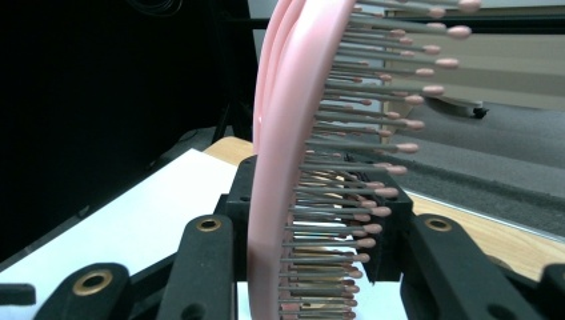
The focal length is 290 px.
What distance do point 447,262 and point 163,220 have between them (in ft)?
1.53

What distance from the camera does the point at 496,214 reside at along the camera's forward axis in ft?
3.72

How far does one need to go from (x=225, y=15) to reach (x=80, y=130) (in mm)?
799

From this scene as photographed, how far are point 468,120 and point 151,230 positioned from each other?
1.80 meters

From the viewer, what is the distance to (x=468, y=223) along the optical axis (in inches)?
15.70

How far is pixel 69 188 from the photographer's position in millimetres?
1213

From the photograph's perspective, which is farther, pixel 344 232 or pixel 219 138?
pixel 219 138

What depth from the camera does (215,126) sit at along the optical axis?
5.936 ft

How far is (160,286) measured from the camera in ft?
0.22

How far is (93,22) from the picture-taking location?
1076 millimetres

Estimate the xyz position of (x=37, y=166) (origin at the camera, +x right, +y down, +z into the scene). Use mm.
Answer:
(-910, 24, 1072)

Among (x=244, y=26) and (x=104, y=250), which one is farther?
(x=244, y=26)

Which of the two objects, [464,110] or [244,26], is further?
[464,110]

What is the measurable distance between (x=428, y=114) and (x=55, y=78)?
1.89 meters

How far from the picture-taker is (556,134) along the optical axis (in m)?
1.46

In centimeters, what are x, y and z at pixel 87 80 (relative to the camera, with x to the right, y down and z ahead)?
(-75.8, -30.8, 112.0)

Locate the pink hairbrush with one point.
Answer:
(280, 166)

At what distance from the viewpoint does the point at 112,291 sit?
54 mm
